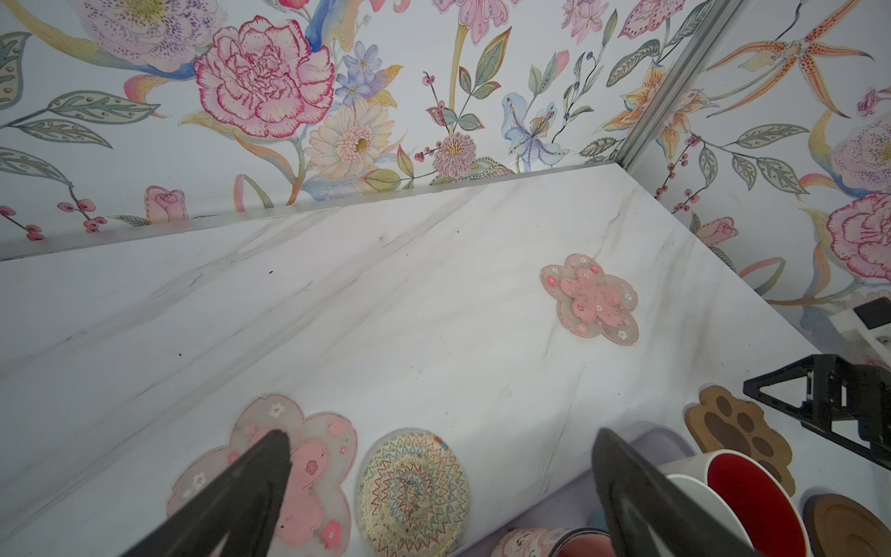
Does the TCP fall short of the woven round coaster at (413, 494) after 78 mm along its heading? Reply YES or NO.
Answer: YES
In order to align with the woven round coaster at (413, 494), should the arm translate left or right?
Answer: left
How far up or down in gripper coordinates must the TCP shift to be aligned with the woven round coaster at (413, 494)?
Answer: 221 mm down
